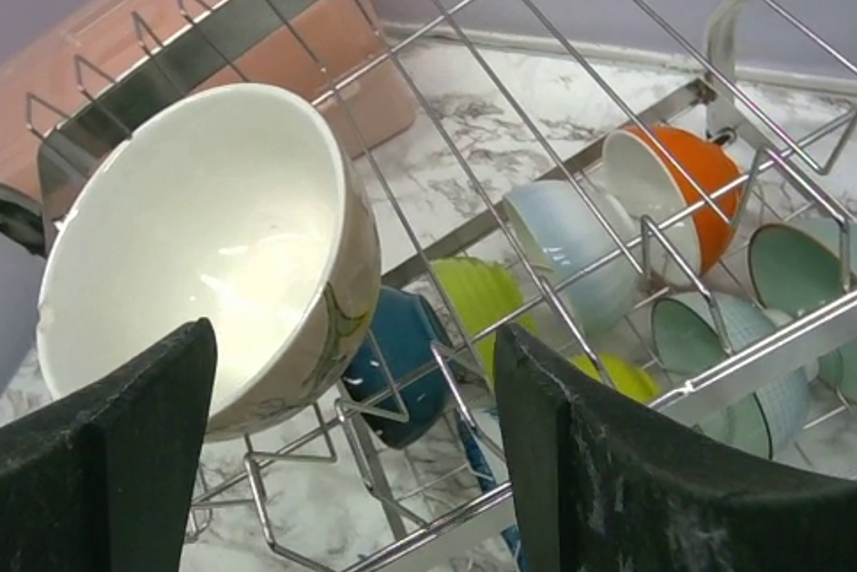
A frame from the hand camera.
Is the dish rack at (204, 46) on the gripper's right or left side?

left

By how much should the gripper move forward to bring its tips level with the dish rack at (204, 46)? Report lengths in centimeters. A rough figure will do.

20 centimeters

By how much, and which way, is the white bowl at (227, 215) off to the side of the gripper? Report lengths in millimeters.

49 millimeters left

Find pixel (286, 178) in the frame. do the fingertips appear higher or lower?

lower

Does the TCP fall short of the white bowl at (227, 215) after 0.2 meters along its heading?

nope

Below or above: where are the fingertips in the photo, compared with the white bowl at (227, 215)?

below

